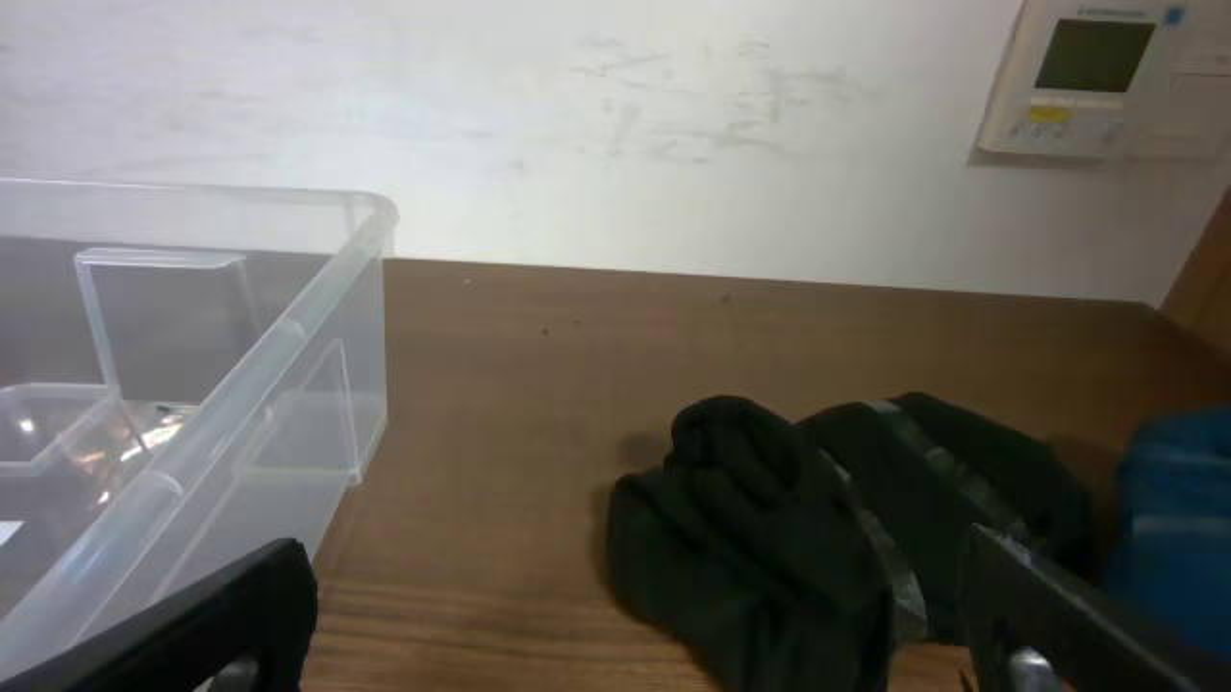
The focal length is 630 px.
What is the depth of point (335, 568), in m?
0.30
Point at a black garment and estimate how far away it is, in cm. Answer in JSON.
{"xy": [828, 529], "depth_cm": 25.7}
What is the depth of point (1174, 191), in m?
0.58
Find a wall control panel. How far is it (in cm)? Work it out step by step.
Pixel: (1097, 79)
Opposite edges: (999, 78), (1166, 78)
Size in pixels = 1166 - 999 = 167 px
True size ≈ 13.9 cm
Depth = focal length × true size / size in pixels = 630 × 13.9 / 167 = 52.4 cm
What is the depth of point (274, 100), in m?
0.56
